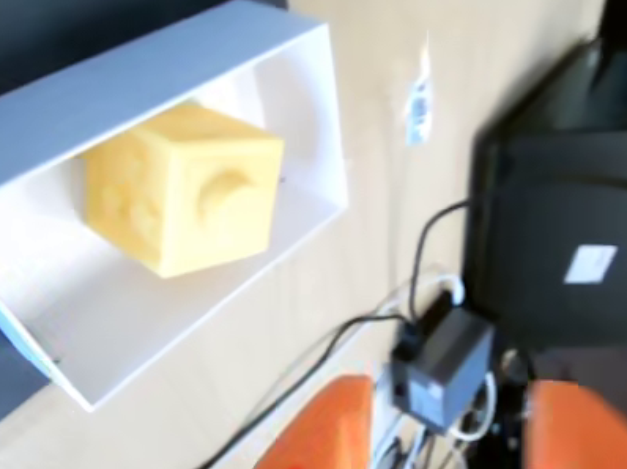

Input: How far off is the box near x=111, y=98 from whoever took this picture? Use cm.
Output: 16.6
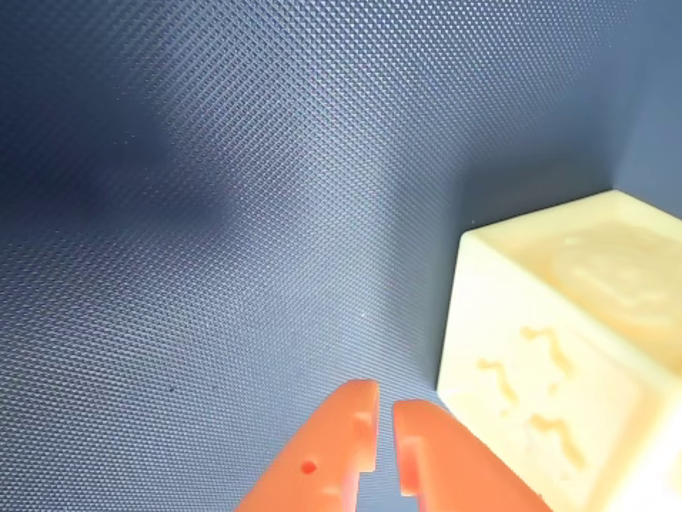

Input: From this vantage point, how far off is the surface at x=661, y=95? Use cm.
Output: 20.1
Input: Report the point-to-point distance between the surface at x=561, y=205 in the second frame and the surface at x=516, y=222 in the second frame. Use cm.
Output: 2.6
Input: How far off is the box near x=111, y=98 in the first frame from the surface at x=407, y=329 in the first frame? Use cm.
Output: 34.4
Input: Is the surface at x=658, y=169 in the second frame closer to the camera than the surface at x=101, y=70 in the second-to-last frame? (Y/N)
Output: N
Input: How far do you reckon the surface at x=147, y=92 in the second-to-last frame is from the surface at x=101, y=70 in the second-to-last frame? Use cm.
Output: 2.6
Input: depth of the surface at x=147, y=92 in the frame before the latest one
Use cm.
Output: 16.6
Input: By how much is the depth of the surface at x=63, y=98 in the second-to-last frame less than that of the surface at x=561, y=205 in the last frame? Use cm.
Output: 3.7
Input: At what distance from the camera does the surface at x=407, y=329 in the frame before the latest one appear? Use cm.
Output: 45.7
